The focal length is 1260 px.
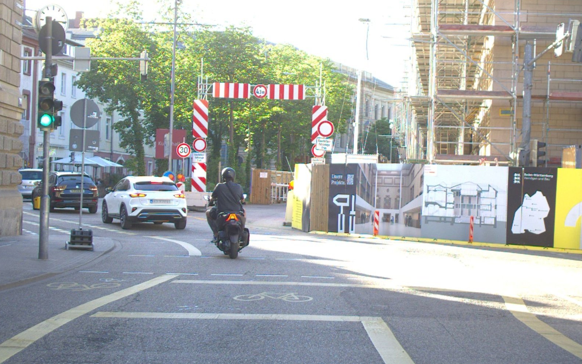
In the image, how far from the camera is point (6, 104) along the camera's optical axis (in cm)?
2701

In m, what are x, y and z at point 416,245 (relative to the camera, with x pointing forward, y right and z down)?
(31.71, 3.17, 1.58)

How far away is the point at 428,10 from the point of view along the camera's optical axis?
1874 inches

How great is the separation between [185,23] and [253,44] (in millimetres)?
5925

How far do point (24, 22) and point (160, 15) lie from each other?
45284 mm

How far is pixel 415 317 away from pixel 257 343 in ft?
10.9

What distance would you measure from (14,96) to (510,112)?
1847 cm

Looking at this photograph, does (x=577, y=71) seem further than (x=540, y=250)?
Yes

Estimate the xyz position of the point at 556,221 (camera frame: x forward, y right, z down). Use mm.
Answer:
(30996, 6565, 974)

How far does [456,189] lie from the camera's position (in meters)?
32.7

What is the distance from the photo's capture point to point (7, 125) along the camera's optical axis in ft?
91.2

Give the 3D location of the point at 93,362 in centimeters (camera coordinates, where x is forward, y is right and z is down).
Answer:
(1057, -167, 151)

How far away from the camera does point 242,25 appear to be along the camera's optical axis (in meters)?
70.5

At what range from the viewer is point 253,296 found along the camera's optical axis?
16516 millimetres

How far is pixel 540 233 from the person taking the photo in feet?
102

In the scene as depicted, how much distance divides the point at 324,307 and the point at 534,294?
4.58m

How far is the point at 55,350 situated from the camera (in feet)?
36.3

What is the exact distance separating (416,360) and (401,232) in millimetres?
23023

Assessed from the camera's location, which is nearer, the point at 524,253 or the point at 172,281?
the point at 172,281

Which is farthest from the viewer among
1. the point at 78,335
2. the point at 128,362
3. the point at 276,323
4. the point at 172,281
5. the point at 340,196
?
the point at 340,196

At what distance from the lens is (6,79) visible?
27.9 m

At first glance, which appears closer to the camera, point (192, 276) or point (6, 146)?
point (192, 276)

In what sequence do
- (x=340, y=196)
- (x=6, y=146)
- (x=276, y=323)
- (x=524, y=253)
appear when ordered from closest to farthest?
(x=276, y=323) → (x=6, y=146) → (x=524, y=253) → (x=340, y=196)
